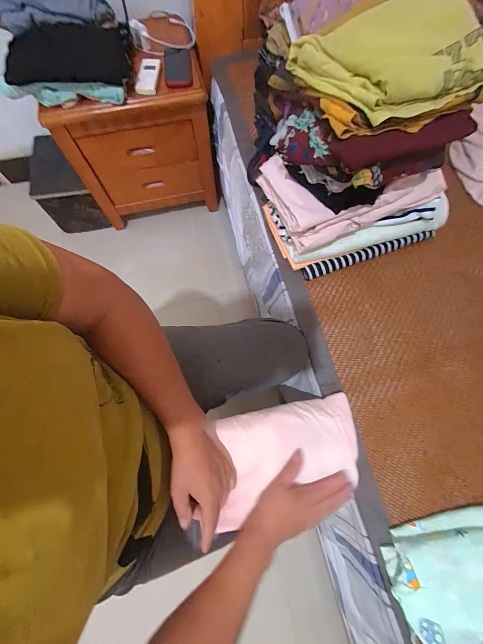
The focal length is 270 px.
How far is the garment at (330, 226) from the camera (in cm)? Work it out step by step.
Edges: (287, 232), (441, 169)
True span ≈ 32.4 cm
Span in pixels = √((441 − 287)² + (232 − 169)²) = 166 px
Depth = focal length × true span ÷ span in pixels = 270 × 32.4 ÷ 166 = 52.7 cm
